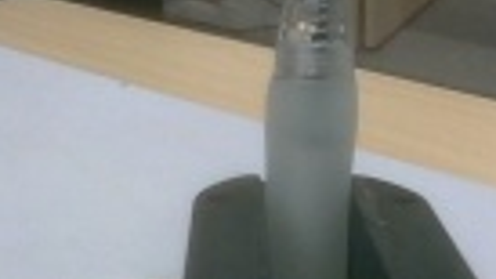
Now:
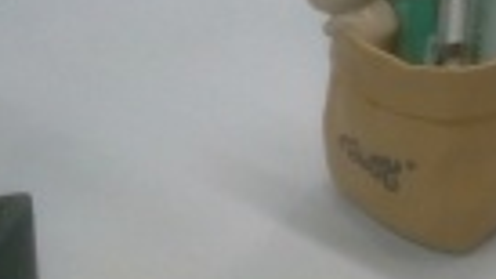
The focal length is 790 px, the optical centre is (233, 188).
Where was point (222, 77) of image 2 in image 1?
out of view
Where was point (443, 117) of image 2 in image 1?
out of view
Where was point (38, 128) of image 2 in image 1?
out of view
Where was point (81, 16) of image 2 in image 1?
out of view
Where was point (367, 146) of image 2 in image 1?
out of view
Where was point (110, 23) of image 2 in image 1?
out of view
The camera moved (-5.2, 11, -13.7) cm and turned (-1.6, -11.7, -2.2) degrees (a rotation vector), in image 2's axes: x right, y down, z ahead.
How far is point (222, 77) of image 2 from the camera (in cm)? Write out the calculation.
In image 1: out of view, so can't triangulate
Depth ~ 41.5 cm
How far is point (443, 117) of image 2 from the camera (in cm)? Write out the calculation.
In image 1: out of view, so can't triangulate
Depth ~ 24.8 cm
